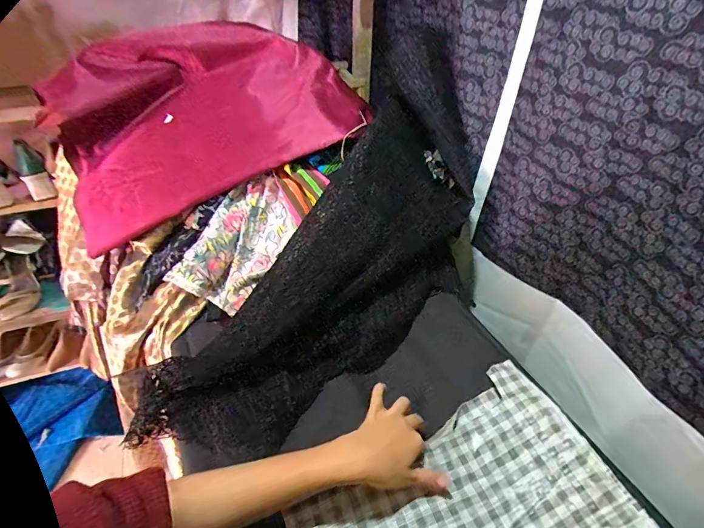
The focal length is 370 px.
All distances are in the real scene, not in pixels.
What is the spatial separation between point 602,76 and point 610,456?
2.097 ft

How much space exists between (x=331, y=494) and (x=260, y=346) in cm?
18.8

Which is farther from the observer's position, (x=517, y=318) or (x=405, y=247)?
(x=517, y=318)

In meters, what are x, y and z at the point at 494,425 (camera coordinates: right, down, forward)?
(0.187, 0.213, 0.490)

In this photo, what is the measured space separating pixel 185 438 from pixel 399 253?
393 mm

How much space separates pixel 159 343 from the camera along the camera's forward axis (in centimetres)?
60.2

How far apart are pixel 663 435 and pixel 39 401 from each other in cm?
171.2

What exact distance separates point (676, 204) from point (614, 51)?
0.221 m

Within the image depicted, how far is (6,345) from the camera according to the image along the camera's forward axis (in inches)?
55.36

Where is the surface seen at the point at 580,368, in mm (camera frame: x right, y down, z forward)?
(471, 215, 767)

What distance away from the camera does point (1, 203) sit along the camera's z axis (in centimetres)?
88.1

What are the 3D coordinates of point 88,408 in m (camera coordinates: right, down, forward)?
(-0.914, 0.501, 1.293)

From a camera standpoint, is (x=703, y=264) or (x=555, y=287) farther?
(x=555, y=287)

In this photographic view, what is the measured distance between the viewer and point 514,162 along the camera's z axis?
68.2 centimetres

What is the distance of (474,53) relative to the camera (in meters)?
0.663

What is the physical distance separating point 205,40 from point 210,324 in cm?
55.3

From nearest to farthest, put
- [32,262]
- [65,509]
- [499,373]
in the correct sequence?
[65,509] → [499,373] → [32,262]

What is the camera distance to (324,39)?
1.351 meters

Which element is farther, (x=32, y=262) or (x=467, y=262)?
(x=32, y=262)

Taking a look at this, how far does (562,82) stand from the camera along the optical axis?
562 mm

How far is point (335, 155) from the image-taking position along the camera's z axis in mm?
631

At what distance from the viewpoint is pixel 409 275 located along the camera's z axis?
24.56 inches

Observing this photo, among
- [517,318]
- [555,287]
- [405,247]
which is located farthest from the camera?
[517,318]
